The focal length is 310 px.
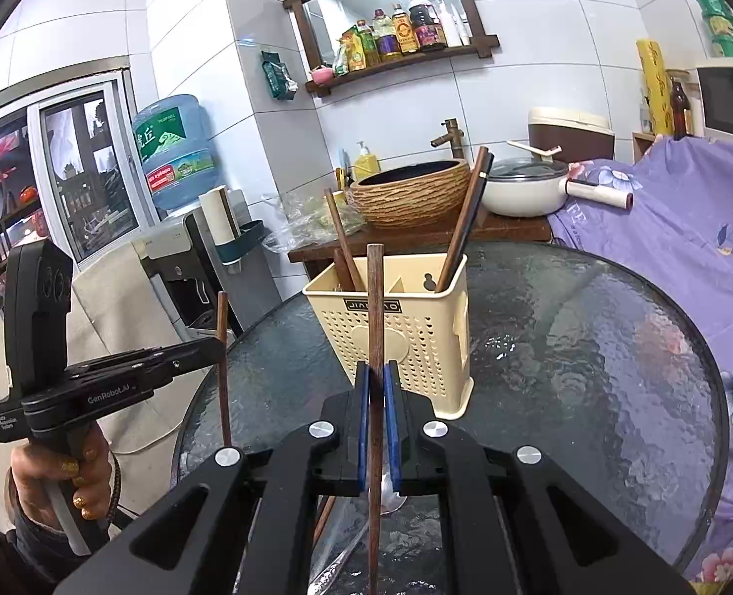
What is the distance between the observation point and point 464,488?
5.5 centimetres

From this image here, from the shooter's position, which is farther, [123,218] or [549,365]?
[123,218]

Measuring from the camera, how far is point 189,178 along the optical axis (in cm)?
81.5

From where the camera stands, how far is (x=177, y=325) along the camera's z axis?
1.05 m

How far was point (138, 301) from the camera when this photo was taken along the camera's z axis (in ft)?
2.96

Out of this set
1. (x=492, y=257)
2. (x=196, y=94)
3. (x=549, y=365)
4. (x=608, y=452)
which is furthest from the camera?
(x=196, y=94)

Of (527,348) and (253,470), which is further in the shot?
(527,348)

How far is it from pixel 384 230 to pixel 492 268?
1.355ft

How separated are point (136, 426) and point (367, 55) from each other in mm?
1624

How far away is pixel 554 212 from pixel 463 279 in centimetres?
61.3

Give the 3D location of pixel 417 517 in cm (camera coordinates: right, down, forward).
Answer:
(4.2, 18.9, 21.0)

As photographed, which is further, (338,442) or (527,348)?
(527,348)

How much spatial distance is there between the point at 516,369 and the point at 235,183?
3.424 ft

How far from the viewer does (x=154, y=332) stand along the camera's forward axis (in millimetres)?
956

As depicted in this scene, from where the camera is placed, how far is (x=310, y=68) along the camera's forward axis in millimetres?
993

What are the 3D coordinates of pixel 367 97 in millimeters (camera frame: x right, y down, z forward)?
(0, -793, 1022)

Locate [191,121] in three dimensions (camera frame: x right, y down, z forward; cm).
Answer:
(-58.5, -57.8, 76.4)

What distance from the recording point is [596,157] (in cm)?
65.4

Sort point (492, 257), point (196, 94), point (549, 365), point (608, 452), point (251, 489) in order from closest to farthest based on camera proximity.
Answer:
point (251, 489) < point (608, 452) < point (549, 365) < point (492, 257) < point (196, 94)

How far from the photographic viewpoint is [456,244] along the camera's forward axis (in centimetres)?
25.4

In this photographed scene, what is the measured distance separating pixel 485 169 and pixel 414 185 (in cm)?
55.3

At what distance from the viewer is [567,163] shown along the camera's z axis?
0.70 meters

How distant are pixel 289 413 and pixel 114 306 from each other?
914 millimetres
